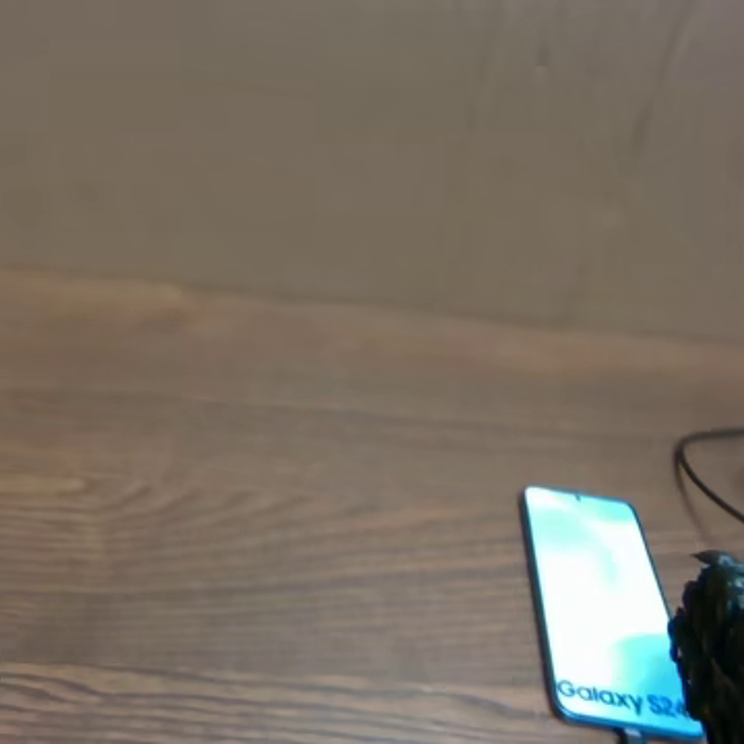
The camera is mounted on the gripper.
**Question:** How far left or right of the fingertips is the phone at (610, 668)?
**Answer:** Right by 15 cm

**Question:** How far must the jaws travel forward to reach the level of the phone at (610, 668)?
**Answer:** 17 cm

